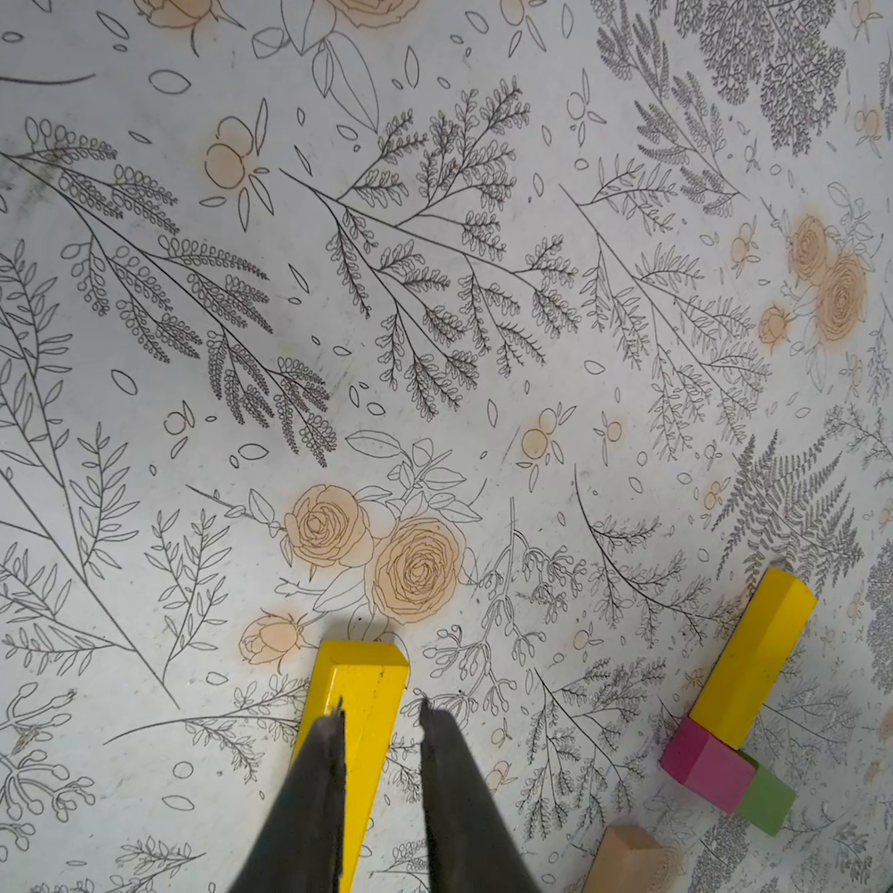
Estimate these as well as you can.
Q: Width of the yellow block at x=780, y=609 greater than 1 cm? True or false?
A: True
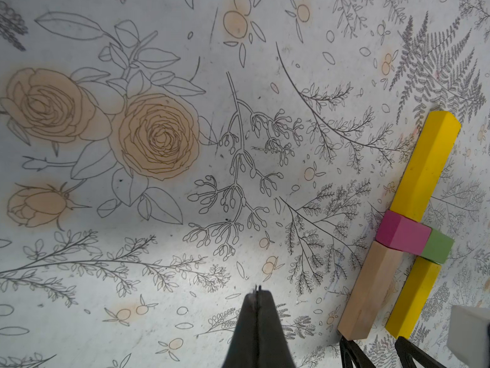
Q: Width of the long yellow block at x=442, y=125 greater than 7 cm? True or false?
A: False
